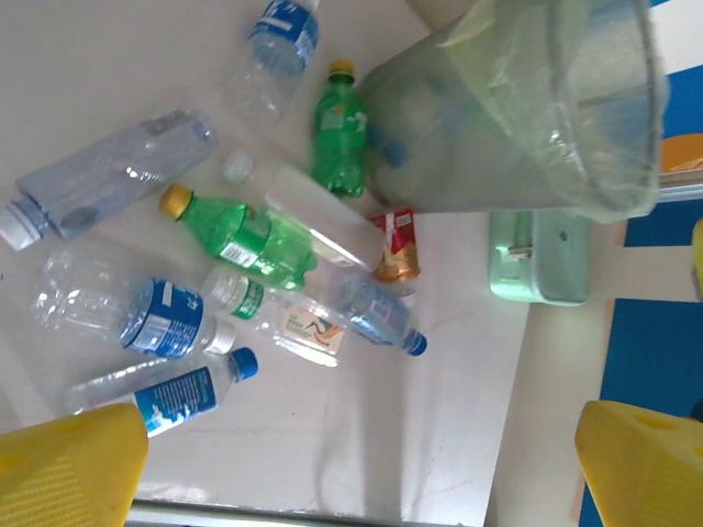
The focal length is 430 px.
To find the white cap at <237, 165> in a copy of this photo rotated 180 degrees, should you look on the left or right?
Answer:
right
If the green bottle at <247, 236> switched sides relative to the gripper, would it end up on the camera's right?
Answer:
yes
Would an arrow drawn from the gripper pointing away from the white cap at <237, 165> aim to the left or right?
Answer:
right
